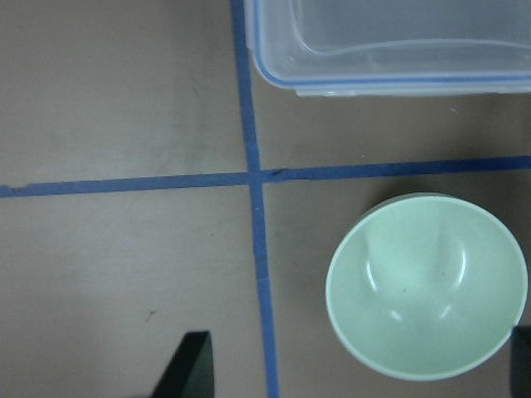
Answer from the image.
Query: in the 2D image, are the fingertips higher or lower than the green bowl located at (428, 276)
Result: The fingertips are lower in the 2D image.
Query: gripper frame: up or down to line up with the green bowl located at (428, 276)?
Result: Move down.
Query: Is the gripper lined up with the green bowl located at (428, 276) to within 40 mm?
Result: Nope.
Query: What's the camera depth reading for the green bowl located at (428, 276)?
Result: Looks like 395 mm.
